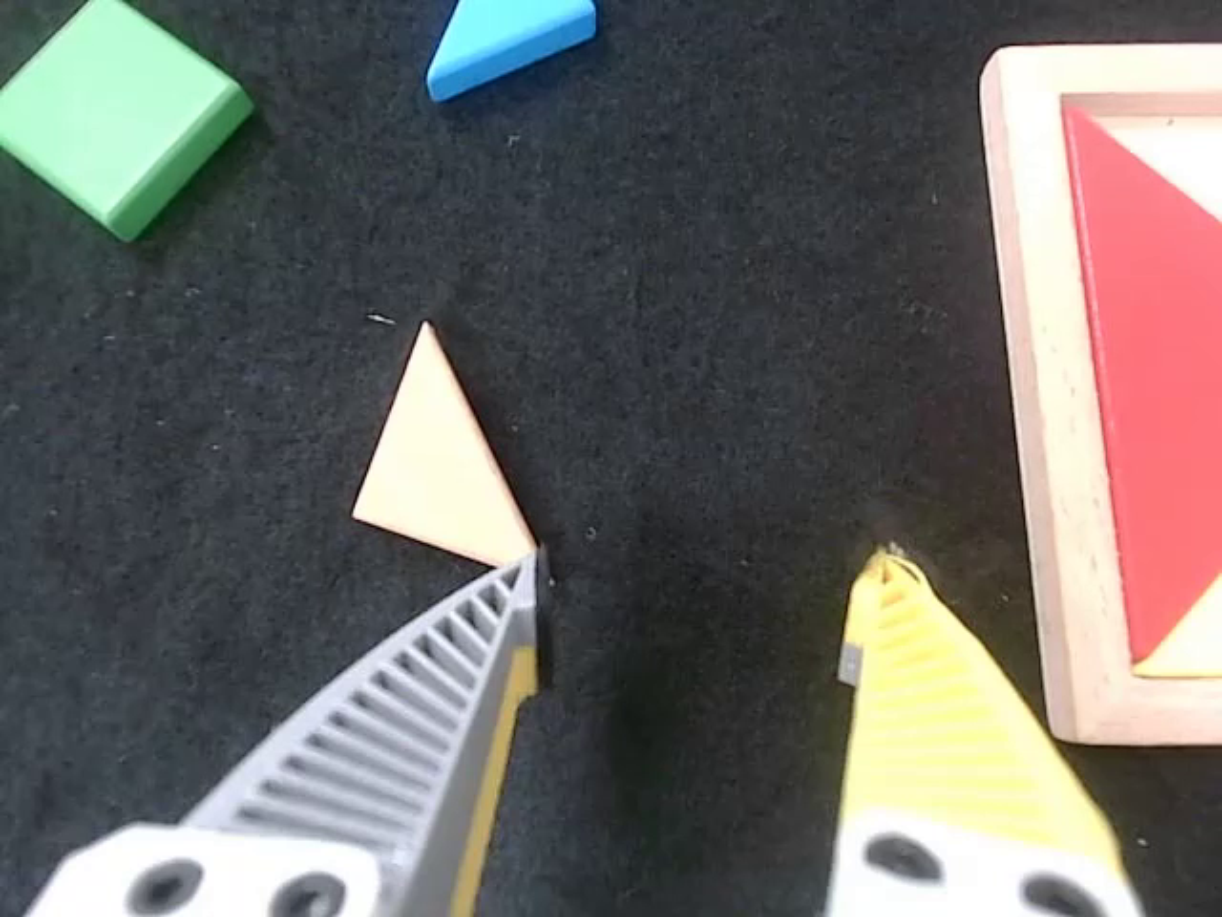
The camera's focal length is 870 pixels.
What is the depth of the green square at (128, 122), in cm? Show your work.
Real size: about 3.7 cm
Endpoints: (42, 45), (188, 177)
Size in pixels = sqrt((188 - 42)^2 + (177 - 45)^2) = 197 px
Distance from the camera = focal length * real size / size in pixels = 870 * 3.7 / 197 = 16.3 cm
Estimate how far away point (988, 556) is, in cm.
14.4
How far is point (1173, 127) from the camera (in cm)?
15.6
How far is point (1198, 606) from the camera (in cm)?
13.7
